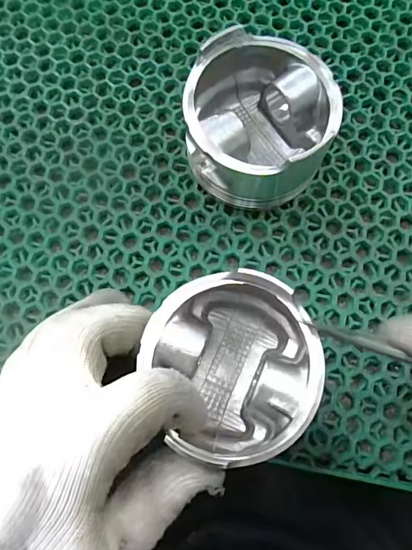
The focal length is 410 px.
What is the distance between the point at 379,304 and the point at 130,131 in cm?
17.7

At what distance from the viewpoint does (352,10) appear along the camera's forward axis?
277mm

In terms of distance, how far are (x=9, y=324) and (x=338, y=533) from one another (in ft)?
1.125

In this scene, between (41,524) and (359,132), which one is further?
(359,132)

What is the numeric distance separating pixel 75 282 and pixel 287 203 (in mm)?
130

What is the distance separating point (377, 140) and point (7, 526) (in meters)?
0.265

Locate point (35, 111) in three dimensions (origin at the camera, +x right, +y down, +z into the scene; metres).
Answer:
(-0.107, -0.102, 0.258)

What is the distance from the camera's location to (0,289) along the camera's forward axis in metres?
0.229

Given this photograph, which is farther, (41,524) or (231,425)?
(231,425)

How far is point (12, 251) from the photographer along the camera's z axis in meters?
0.235

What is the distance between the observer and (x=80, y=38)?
10.66 inches

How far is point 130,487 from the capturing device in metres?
0.164

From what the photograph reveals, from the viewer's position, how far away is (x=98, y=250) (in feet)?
0.773

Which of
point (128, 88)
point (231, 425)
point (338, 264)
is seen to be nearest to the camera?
point (231, 425)

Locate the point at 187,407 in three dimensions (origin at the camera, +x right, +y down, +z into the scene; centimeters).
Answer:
(-0.7, 5.2, 16.3)

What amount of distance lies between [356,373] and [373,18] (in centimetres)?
23.2

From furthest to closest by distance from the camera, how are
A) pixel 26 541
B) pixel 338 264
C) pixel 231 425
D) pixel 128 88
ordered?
pixel 128 88 → pixel 338 264 → pixel 231 425 → pixel 26 541

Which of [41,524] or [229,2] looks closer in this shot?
[41,524]

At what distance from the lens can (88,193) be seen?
0.800 ft

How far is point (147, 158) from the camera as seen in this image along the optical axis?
0.249m

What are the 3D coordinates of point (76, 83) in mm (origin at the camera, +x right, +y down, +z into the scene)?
(-82, -121, 262)

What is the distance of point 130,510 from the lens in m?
0.158

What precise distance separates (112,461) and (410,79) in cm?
27.5
